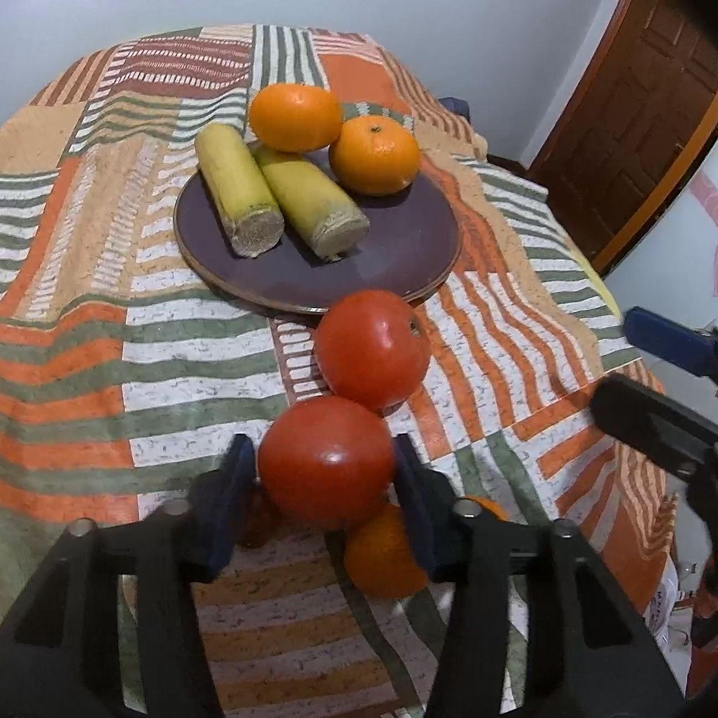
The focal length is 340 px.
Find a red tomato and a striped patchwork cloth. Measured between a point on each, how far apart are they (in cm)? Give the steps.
Red tomato: at (370, 342), depth ≈ 12.8 cm
Striped patchwork cloth: at (63, 372), depth ≈ 13.5 cm
Offset across the image ≈ 15.1 cm
Depth offset = 13.5 − 12.8 = 0.7 cm
Total distance = √(offset across the image² + depth offset²) = √(15.1² + 0.7²) = 15.1 cm
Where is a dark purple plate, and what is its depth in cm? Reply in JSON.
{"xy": [407, 253], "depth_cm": 21.0}
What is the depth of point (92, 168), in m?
0.21
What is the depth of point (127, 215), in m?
0.19
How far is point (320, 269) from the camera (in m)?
0.20
